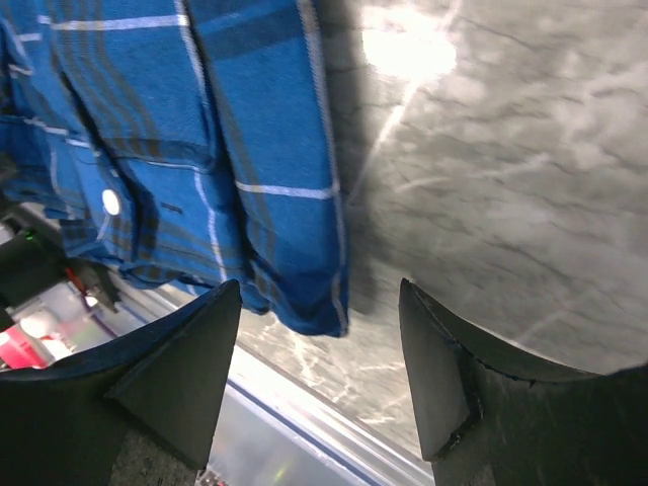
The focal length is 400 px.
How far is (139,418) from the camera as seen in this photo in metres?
0.07

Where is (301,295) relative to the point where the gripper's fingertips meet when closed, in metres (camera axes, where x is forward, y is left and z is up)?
(0.005, 0.007, -0.003)

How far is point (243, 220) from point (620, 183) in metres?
0.13

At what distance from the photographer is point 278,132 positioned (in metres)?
0.12

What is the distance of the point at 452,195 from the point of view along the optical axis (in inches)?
4.70

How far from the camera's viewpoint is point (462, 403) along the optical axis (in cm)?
7.4

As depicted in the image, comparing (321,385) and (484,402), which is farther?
(321,385)

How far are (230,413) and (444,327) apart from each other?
1.186 ft

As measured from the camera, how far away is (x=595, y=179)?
9.5 centimetres

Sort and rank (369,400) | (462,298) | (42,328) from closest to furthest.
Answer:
(462,298)
(369,400)
(42,328)

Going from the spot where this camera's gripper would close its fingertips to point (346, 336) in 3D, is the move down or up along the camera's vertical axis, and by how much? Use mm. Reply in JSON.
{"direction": "down", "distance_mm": 29}

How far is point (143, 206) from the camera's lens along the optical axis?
18.7 centimetres

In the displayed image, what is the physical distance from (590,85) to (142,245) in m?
0.19

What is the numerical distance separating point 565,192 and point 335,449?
255 mm

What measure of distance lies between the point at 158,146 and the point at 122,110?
0.02 m

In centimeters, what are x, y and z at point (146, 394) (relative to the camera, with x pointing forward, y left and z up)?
(7.5, 3.5, -2.9)

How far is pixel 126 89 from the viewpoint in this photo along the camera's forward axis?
142mm

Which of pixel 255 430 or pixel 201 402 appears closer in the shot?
pixel 201 402

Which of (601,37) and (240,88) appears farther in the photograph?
(240,88)

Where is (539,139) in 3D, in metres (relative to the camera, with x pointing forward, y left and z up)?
(0.097, -0.051, 0.025)

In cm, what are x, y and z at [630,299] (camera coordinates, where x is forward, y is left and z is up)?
(10.6, -8.0, -1.6)

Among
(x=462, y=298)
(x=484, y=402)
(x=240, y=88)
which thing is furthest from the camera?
(x=462, y=298)

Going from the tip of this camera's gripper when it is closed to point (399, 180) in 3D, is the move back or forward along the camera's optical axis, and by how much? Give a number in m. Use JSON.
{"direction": "back", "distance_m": 0.022}

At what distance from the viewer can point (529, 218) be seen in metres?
0.11

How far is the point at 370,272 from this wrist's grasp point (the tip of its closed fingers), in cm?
2.4

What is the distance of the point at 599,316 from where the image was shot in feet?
0.37
